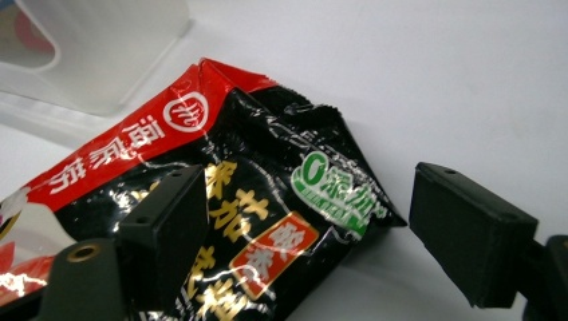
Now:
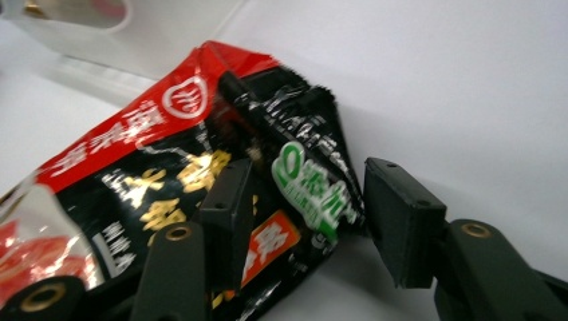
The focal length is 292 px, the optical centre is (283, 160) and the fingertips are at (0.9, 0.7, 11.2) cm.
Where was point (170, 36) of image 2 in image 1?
[103, 74]
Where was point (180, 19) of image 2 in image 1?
[112, 58]
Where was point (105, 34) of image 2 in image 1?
[34, 73]
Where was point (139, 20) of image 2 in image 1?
[69, 60]
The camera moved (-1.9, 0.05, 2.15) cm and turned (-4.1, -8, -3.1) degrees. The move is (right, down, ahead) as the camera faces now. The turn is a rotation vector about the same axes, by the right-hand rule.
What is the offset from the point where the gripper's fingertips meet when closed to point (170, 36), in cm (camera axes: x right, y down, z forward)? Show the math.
Same point in image 1: (103, 74)
Lens distortion: small
Without the rotation = (103, 74) rotated by (4.1, 8, 3.1) degrees = (157, 50)
Shift in y = 50 - 36 = 14 px
Pixels from centre = 50 - 160 = -110 px
Depth = (focal length * move down - pixels from centre * move ahead) / shift = (292 * 0.05 - (-110) * 2.15) / 14 = (14.6 - (-236.5)) / 14 = 251.1 / 14 = 17.9 cm
Right of the camera = (x - centre x) * depth / focal length = (170 - 283) * 17.9 / 292 = -6.9 cm
Down from the camera = (y - centre y) * depth / focal length = (36 - 160) * 17.9 / 292 = -7.6 cm
From the fingertips = (right, down, depth) - fingertips = (-6.9, -7.6, 17.9) - (0.9, 0.7, 11.2) = (-7.8, -8.3, 6.7) cm
Between the fingers? no
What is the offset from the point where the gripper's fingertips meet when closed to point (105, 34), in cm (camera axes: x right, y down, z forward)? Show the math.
Same point in image 1: (34, 73)
Lens distortion: small, but the parallax is too slight for a reliable depth
Depth ~ 17.6 cm
Right of the camera ~ -10.9 cm
Down from the camera ~ -7.7 cm
From the fingertips = (right, down, depth) - fingertips = (-10.9, -7.7, 17.6) - (0.9, 0.7, 11.2) = (-11.8, -8.4, 6.4) cm
Between the fingers? no
